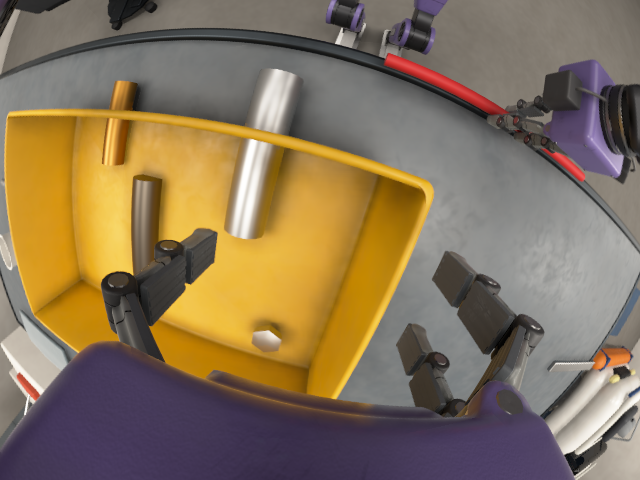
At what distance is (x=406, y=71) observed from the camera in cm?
24.9

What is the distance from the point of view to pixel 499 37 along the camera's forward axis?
79.8cm

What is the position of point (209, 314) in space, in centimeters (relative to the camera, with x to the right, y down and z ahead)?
(-20.4, 13.7, 42.6)

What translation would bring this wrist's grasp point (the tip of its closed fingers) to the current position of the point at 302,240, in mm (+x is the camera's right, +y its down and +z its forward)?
(-26, -21, 223)

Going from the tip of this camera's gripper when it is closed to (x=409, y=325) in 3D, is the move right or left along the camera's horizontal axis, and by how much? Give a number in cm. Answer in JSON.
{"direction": "right", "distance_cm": 5.7}

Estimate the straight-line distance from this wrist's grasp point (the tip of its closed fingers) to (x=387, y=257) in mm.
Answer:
93

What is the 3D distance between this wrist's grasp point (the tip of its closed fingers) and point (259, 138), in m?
0.101

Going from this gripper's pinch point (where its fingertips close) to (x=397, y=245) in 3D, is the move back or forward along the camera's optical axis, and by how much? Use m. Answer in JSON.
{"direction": "forward", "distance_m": 0.056}

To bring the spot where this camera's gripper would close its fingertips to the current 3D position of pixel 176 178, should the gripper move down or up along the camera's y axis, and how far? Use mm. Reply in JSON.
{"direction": "up", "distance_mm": 116}

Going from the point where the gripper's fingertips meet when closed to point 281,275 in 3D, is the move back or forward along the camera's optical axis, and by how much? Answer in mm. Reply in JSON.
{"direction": "forward", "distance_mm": 245}

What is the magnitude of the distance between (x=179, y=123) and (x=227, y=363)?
1.339 feet

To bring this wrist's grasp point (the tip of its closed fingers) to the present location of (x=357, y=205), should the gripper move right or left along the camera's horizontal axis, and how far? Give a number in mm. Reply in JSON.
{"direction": "right", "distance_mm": 51}

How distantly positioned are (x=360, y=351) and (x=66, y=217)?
0.609 metres

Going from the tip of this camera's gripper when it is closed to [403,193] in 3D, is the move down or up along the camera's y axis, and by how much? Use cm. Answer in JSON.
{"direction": "up", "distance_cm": 6.3}

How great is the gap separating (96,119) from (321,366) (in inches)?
23.15

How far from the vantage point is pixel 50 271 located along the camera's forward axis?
0.317 meters

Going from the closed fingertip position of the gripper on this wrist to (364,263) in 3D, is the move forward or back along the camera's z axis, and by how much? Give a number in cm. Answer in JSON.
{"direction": "forward", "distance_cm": 14.6}

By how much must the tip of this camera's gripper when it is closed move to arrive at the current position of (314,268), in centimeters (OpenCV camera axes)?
(-0.9, 2.2, 23.8)

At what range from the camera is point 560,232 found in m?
0.350

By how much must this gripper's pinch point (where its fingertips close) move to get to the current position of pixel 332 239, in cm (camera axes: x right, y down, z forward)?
(1.7, -2.2, 22.1)
